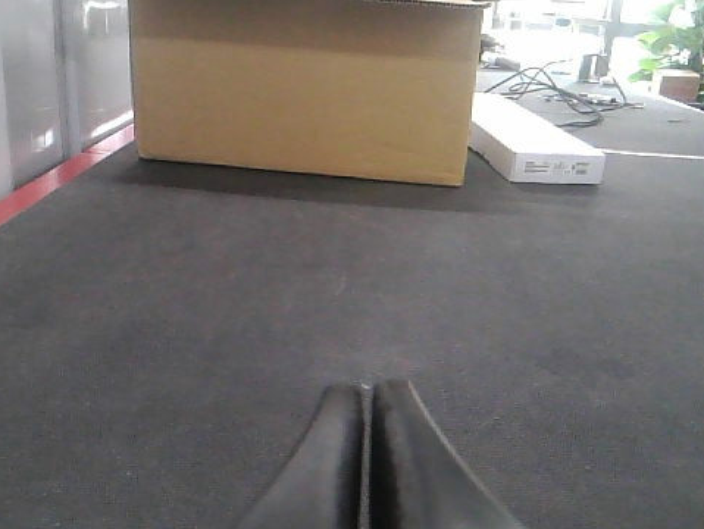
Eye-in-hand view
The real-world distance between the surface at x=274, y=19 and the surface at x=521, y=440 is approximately 67 cm.
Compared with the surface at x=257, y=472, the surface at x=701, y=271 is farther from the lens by 34 cm.
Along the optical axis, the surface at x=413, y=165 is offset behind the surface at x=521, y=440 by 55 cm.
